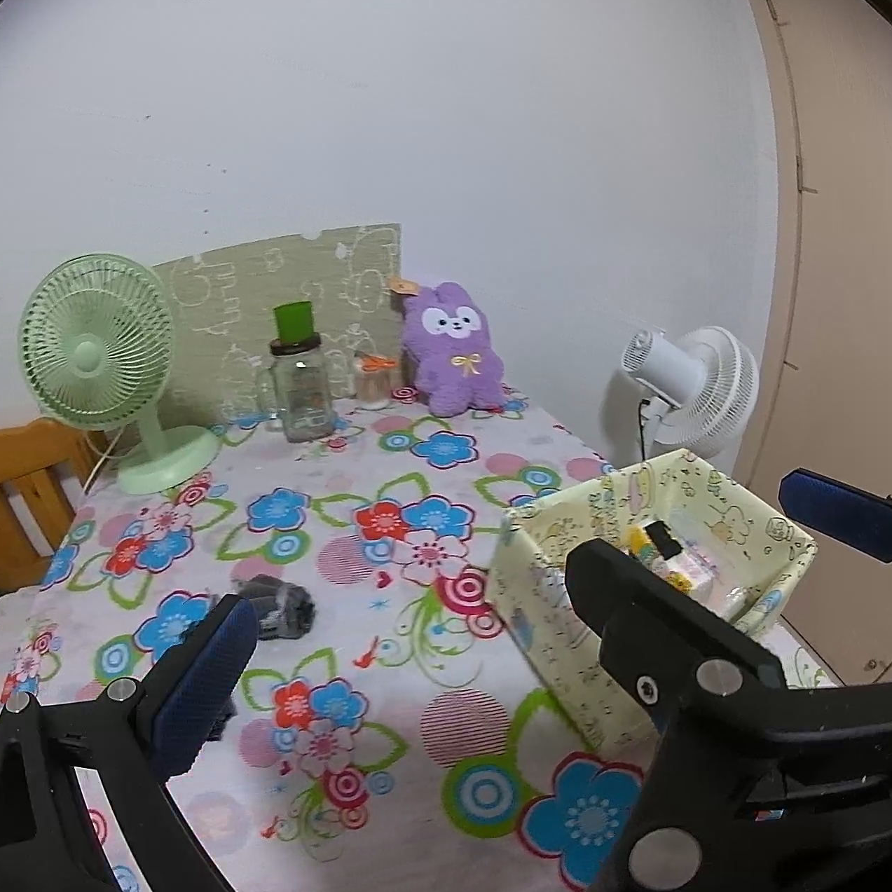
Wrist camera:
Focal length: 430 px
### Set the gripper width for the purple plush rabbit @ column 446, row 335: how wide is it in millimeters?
Around 116 millimeters across.

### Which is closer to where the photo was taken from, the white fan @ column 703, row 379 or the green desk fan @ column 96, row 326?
The green desk fan is closer to the camera.

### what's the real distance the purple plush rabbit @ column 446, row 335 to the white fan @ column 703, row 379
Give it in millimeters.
497 millimeters or so.

